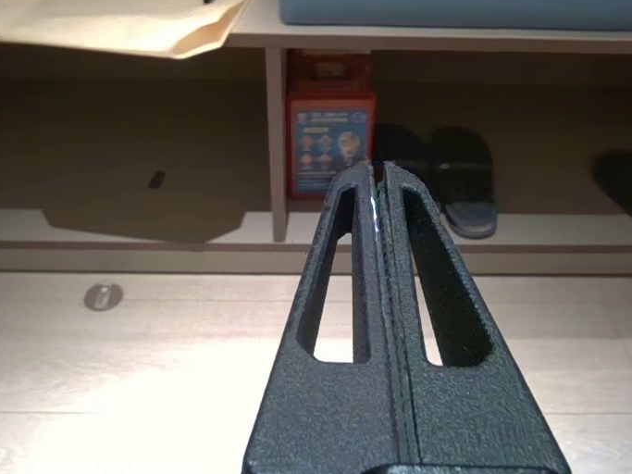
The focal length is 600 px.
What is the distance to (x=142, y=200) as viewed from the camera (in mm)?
1016

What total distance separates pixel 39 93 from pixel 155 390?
72.9 cm

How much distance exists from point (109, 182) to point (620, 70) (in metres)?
1.080

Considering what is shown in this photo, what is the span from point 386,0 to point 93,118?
701 millimetres

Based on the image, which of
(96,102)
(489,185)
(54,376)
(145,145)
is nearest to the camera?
(54,376)

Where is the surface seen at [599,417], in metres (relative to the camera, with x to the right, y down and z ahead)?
(0.390, 0.247, 0.830)

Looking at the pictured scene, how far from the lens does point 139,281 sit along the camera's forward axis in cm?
98.3

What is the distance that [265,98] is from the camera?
4.010 feet

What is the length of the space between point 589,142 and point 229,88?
0.734 meters

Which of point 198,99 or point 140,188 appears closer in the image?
point 140,188

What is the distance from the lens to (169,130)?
115.2 cm

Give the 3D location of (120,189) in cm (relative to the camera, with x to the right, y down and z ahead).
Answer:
(-33.6, -8.3, 103.3)

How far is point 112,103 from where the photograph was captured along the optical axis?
47.64 inches

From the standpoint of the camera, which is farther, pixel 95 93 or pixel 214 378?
pixel 95 93

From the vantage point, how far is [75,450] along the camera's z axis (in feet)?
2.554

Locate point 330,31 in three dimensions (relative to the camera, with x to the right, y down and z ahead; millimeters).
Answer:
(18, -251, 723)

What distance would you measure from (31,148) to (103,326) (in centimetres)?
40.8

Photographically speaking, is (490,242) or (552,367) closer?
(552,367)

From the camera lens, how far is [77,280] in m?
0.982

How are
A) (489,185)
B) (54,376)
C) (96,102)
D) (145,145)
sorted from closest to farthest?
1. (54,376)
2. (489,185)
3. (145,145)
4. (96,102)

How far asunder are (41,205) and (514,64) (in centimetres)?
97.8

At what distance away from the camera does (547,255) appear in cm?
97.3

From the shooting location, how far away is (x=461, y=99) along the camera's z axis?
1.246m
